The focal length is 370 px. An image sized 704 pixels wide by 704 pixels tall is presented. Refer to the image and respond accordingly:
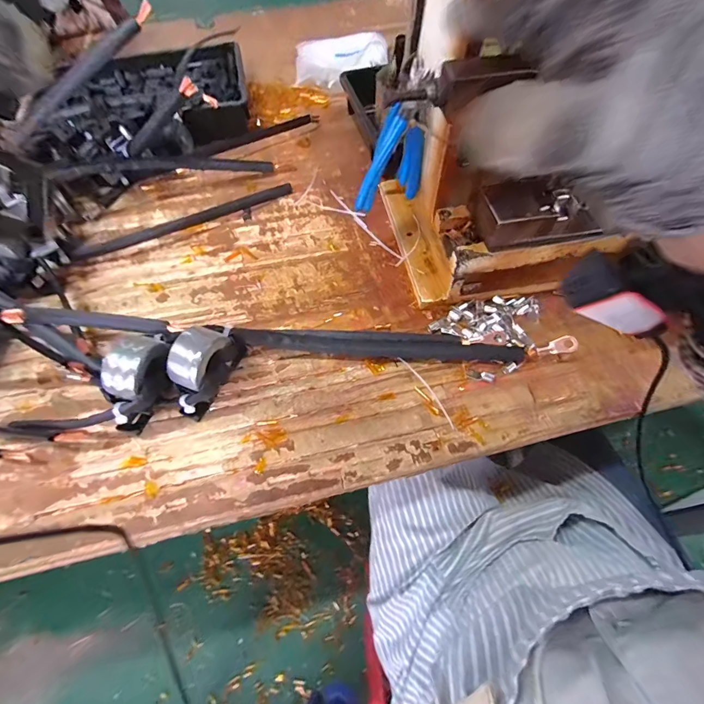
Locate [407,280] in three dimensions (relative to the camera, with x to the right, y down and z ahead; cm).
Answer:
(7.5, -9.6, 49.8)

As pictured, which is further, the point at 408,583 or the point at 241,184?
the point at 241,184

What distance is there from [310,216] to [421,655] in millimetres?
576

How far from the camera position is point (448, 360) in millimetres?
437

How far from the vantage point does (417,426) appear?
0.396m

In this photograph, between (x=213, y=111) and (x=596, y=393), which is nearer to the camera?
(x=596, y=393)

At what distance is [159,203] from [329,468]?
0.507m

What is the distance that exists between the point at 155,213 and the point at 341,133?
0.351 metres

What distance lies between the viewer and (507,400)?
16.03 inches

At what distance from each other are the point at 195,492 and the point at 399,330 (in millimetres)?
286

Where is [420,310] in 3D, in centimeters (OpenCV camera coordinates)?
(8.8, -5.2, 47.1)

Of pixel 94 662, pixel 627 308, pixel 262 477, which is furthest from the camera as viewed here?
pixel 94 662

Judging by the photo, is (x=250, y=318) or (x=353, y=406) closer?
(x=353, y=406)

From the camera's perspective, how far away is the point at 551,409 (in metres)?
0.402

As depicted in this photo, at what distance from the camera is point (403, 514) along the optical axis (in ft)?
1.512

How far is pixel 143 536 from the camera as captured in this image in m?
0.343

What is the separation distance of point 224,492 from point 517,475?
44.3 centimetres

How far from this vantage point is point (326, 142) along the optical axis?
25.98 inches

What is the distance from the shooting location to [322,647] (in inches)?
34.22

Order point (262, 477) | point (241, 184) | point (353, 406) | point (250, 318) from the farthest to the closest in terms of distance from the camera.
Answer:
point (241, 184) → point (250, 318) → point (353, 406) → point (262, 477)

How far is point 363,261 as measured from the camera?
52.1cm

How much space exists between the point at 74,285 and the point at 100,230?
11.1 centimetres

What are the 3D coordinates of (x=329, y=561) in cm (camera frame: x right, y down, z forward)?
(-5.8, 53.8, 95.1)
